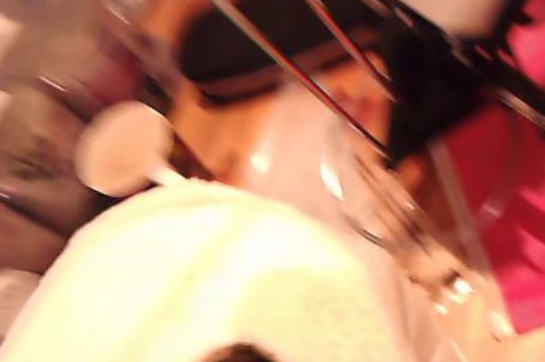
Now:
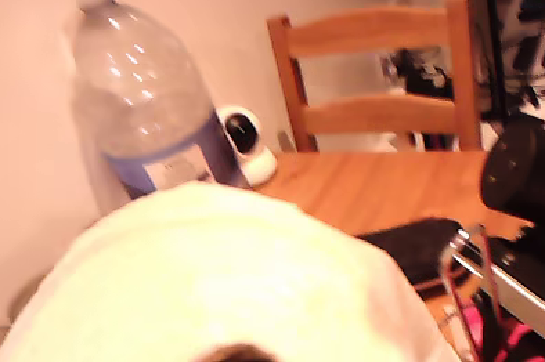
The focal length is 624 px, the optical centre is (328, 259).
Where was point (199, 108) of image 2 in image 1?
out of view
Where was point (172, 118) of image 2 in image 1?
out of view
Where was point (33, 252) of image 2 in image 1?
out of view
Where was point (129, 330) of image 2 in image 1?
moved
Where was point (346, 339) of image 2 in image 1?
moved
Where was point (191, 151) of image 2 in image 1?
out of view
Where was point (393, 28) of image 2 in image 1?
out of view
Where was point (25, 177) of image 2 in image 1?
out of view
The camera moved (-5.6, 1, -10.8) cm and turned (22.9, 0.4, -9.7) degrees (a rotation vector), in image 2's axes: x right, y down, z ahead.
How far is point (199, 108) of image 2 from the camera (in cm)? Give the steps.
In image 1: out of view, so can't triangulate
Depth ≈ 78.0 cm
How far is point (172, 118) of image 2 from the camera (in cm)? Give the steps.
In image 1: out of view, so can't triangulate
Depth ≈ 75.4 cm
